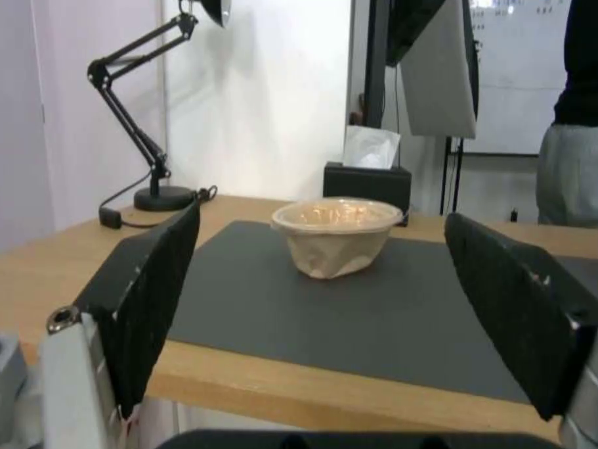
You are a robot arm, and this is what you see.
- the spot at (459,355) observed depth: 33.2 cm.
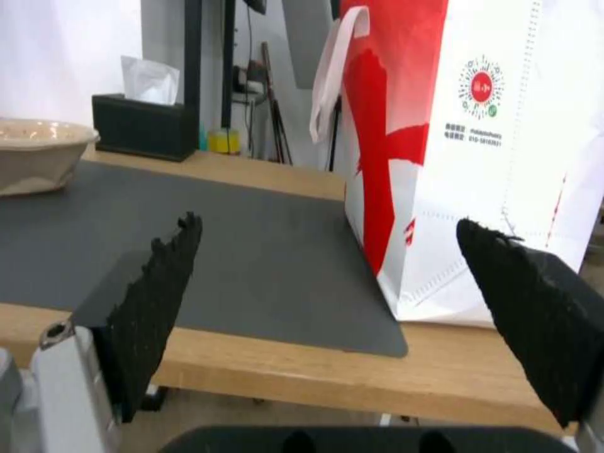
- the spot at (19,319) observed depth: 29.3 cm.
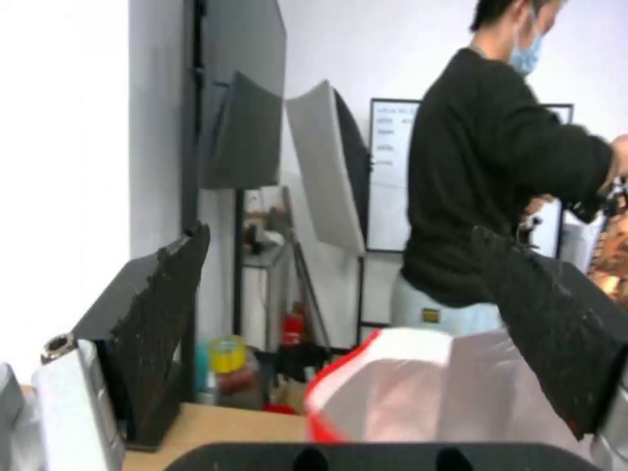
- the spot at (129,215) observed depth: 76.8 cm.
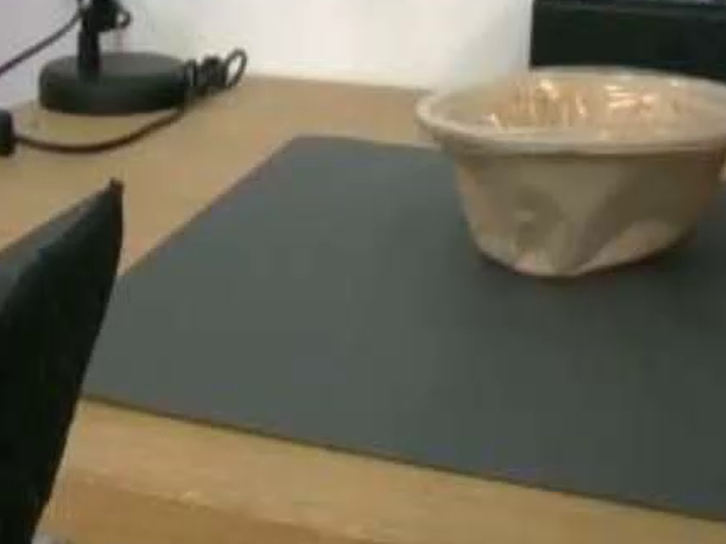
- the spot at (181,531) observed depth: 30.6 cm.
